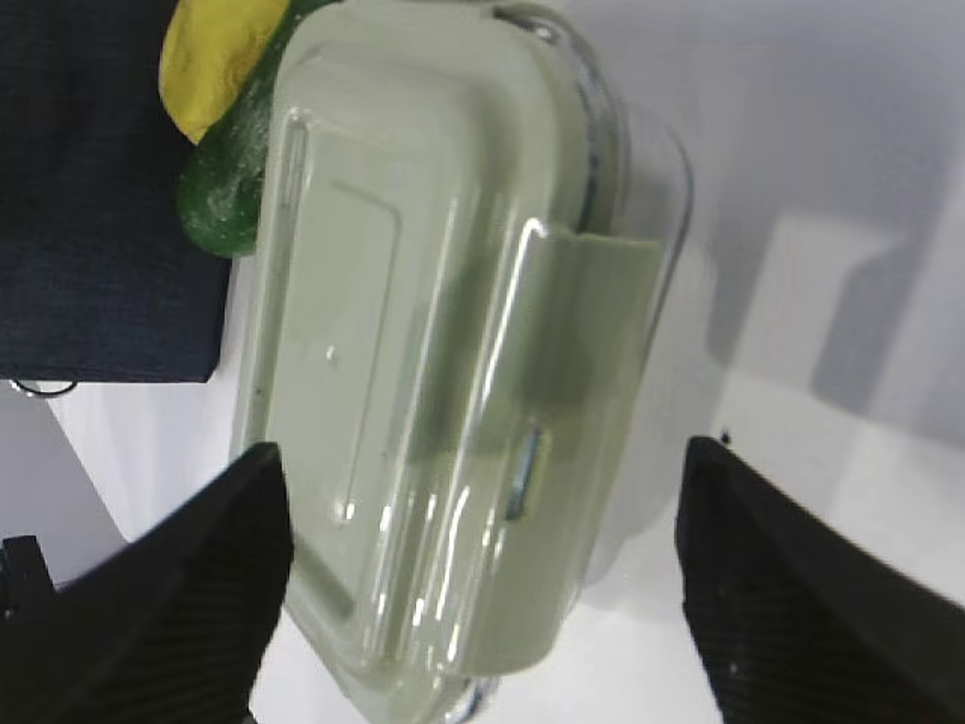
Q: Before approaching the pale sage-green clip-on lid, how far must I move horizontally and vertically to be lined up (inches)? Just the number. Use signs: + is right and down.
A: -0.1, -1.0
